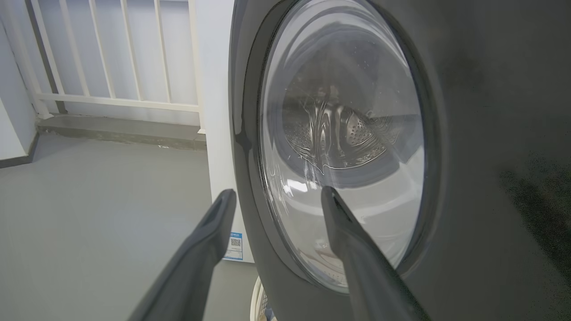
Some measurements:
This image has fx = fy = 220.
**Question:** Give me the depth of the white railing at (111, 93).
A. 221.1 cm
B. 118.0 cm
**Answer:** B.

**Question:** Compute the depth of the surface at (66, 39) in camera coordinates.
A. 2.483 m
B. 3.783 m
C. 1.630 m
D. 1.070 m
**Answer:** D.

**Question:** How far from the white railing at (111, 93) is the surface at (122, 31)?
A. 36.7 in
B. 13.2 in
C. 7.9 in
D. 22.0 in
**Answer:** B.

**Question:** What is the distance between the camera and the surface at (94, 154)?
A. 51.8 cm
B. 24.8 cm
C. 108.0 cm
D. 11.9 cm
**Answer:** C.

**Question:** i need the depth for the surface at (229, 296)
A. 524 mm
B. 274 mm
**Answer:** A.

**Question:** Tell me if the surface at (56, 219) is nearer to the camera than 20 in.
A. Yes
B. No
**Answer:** B.

